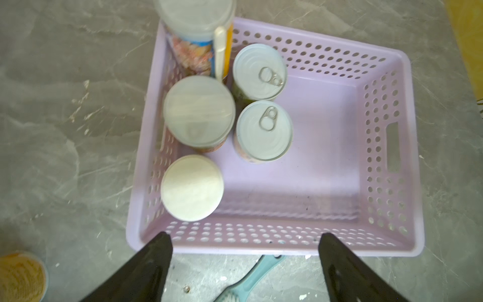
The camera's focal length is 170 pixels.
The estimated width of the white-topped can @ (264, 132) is 7.6 cm.
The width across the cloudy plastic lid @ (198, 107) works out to 7.5 cm.
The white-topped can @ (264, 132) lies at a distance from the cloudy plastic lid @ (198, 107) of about 8.6 cm.
